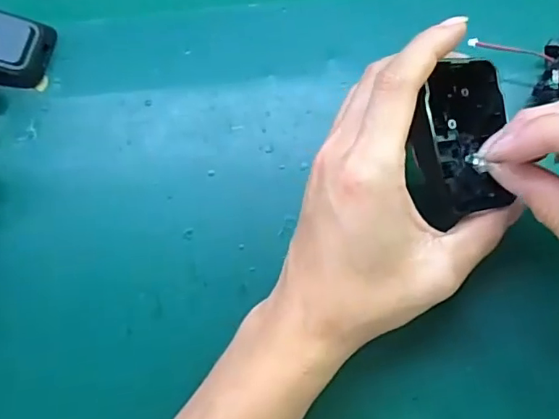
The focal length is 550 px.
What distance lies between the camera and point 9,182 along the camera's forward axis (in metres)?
0.352

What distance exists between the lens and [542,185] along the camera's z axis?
0.695 ft

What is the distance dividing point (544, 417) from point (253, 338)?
0.155 meters

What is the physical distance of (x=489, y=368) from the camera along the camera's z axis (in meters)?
0.280

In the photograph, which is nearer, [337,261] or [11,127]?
[337,261]

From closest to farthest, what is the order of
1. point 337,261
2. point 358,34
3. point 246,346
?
1. point 337,261
2. point 246,346
3. point 358,34

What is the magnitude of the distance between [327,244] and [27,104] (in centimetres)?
22.4

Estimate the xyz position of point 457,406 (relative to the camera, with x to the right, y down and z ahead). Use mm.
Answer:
(92, 100, 283)

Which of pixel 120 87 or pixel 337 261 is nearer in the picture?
pixel 337 261

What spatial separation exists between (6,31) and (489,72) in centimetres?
27.6

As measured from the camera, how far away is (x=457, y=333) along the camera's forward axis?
0.281 meters

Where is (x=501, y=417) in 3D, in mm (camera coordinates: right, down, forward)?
(115, 107, 281)

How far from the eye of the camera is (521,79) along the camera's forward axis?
0.973 feet

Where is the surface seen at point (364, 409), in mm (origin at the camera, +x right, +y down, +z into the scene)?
(44, 98, 282)

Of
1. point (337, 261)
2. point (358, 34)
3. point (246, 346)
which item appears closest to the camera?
point (337, 261)

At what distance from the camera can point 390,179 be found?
218 mm

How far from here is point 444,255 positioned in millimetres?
229

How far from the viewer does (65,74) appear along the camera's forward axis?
35.8 centimetres

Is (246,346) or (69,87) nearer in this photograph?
(246,346)

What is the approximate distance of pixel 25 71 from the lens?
1.146 feet

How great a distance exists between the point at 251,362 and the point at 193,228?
0.328ft

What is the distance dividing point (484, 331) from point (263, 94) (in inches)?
7.14

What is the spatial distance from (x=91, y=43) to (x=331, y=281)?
0.231 m
